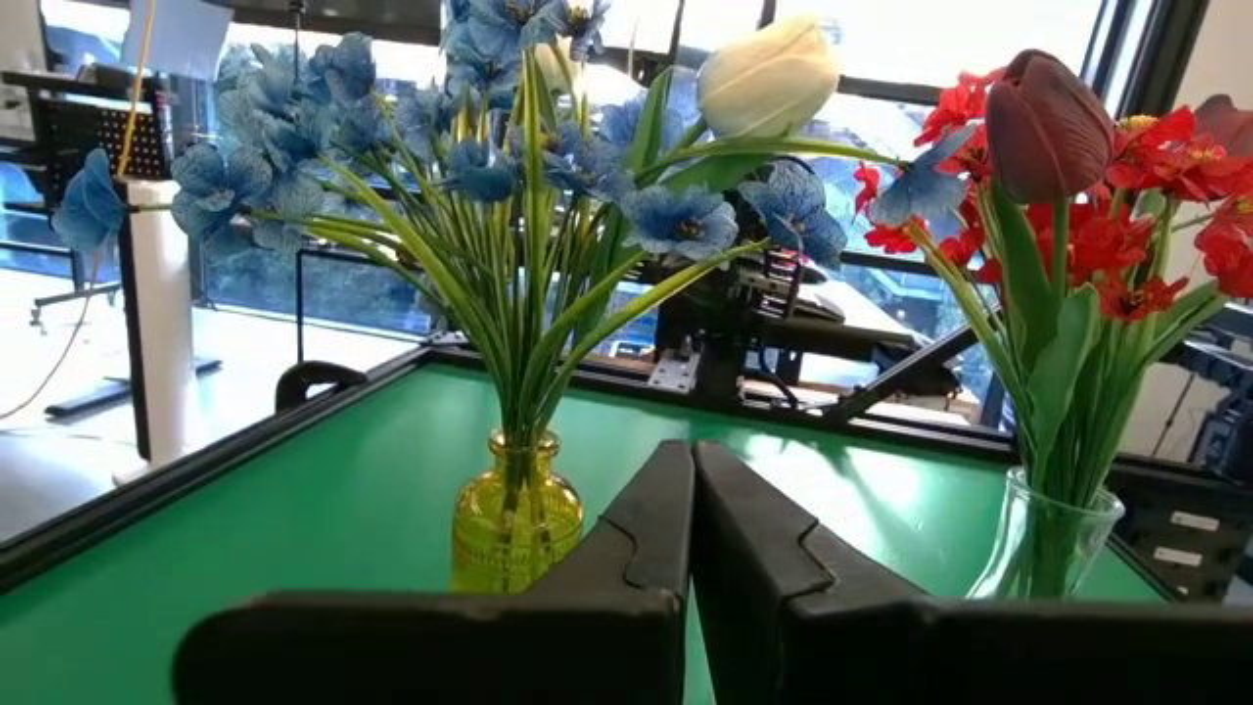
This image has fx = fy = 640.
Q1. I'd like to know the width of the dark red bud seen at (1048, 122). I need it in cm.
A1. ~3.7 cm

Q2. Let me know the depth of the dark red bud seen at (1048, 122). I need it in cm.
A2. ~18.7 cm

